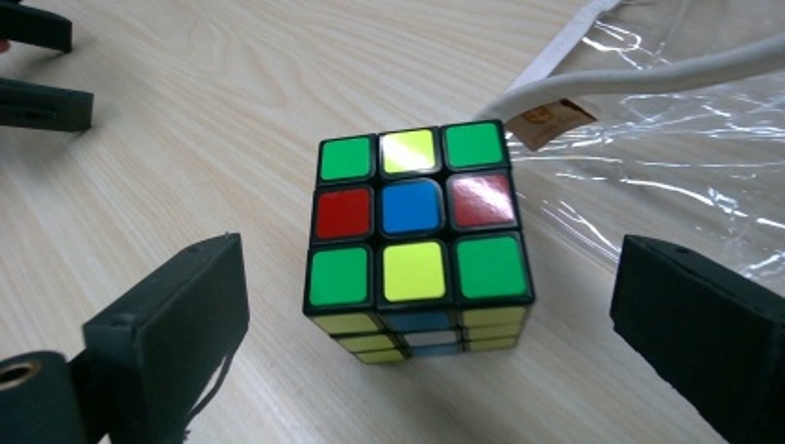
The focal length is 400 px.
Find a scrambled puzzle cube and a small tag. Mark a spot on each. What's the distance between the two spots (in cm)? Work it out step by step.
Scrambled puzzle cube: pixel (417, 230), depth: about 10.3 cm
Small tag: pixel (552, 119), depth: about 14.8 cm
Difference in the image plane: about 6.6 cm
Depth difference = 14.8 - 10.3 = 4.5 cm
Straight-line distance = sqrt(difference in the image plane^2 + depth difference^2) = sqrt(6.6^2 + 4.5^2) = 8.0 cm
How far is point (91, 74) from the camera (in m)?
0.269
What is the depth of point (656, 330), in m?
0.080
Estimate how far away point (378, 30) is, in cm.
23.7
